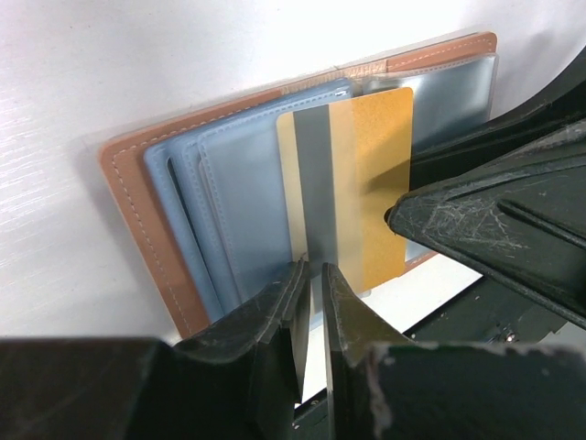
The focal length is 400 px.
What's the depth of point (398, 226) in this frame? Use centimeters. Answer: About 13.4 cm.
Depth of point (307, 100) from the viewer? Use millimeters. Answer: It's roughly 128 mm from the lens.
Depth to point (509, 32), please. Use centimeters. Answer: It's about 17.2 cm away.
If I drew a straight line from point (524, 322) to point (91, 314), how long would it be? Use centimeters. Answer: Looks like 31.3 cm.
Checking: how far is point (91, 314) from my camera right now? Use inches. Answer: Roughly 5.2 in from the viewpoint.
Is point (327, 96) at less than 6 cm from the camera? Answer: no
